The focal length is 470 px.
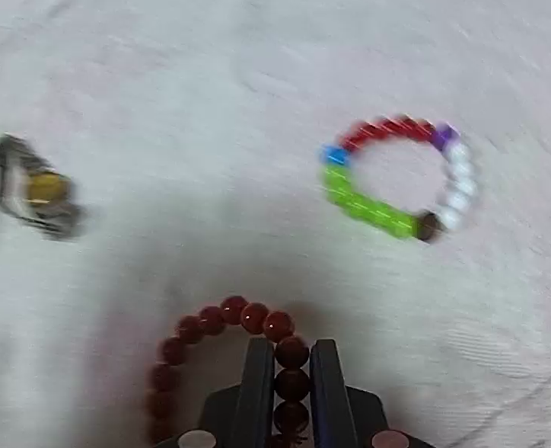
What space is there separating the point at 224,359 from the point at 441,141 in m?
0.127

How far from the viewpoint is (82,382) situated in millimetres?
152

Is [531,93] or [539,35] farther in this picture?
[539,35]

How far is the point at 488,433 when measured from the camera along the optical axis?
4.89 inches

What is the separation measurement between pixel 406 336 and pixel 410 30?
0.191m

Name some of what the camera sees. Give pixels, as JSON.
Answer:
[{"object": "multicoloured bead bracelet", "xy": [393, 180]}, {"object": "dark red bead bracelet", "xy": [201, 332]}]

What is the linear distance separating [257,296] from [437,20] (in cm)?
21.1

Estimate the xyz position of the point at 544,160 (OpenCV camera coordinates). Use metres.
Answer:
(0.123, -0.029, 0.188)

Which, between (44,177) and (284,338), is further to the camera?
(44,177)

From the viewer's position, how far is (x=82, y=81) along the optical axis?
268 mm

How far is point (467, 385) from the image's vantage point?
135 mm

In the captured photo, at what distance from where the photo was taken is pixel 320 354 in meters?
0.106

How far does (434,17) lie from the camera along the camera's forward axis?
26.5 cm

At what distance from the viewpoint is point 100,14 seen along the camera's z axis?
34.2 cm

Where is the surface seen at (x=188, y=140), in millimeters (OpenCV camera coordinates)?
(-41, -39, 217)

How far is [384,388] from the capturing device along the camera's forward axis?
0.138 meters

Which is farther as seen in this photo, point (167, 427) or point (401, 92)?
point (401, 92)

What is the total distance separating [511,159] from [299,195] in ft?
0.320
